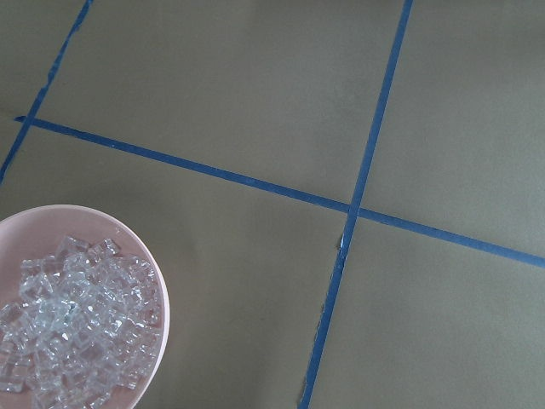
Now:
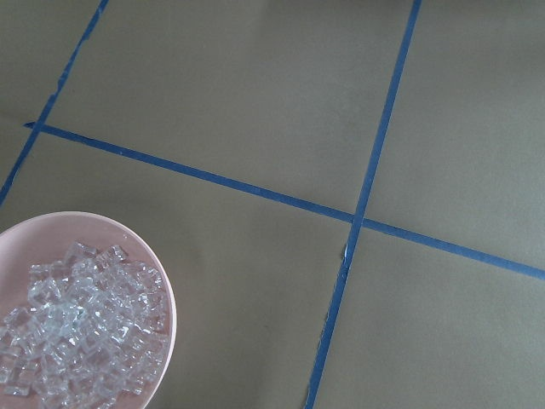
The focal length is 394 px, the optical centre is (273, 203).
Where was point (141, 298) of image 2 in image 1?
[134, 292]
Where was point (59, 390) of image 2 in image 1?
[52, 386]
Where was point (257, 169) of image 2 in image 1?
[251, 160]
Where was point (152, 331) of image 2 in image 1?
[145, 325]
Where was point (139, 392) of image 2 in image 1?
[133, 386]
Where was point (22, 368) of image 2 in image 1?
[15, 364]
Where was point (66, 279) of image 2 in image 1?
[58, 273]
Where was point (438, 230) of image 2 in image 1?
[435, 219]
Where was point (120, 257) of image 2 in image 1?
[112, 251]
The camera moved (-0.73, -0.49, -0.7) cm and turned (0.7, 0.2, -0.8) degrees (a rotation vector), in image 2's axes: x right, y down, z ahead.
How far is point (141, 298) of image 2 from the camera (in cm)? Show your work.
In image 1: (134, 292)
Lens distortion: small
With the camera's turn undone = (134, 292) rotated by (-0.7, -0.2, 0.8) degrees = (131, 295)
Parallax in x = 131 - 141 = -10 px
Pixels from centre = 131 - 273 = -142 px
Depth = (focal length * move right - pixels from centre * move ahead) / parallax = (394 * (-0.73) - (-142) * (-0.7)) / (-10) = (-287.62 - 99.4) / (-10) = -387.02 / (-10) = 38.7 cm
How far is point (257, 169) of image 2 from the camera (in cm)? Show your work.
In image 1: (251, 160)
Lens distortion: small
With the camera's turn undone = (251, 160) rotated by (-0.7, -0.2, 0.8) degrees = (250, 165)
Parallax in x = 250 - 257 = -7 px, too small to triangulate
Depth by eye ~ 46.1 cm
